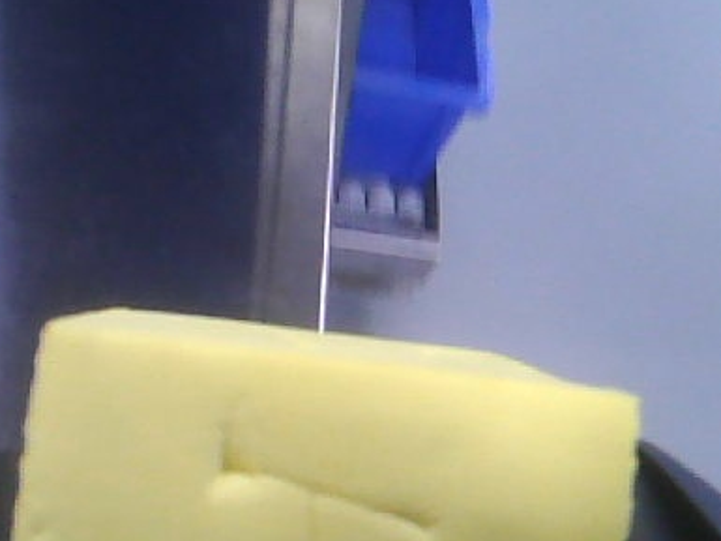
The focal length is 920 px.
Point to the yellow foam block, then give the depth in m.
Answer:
column 319, row 532, 0.08 metres
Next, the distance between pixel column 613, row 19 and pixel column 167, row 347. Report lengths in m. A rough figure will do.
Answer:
Around 1.57 metres, point to point.
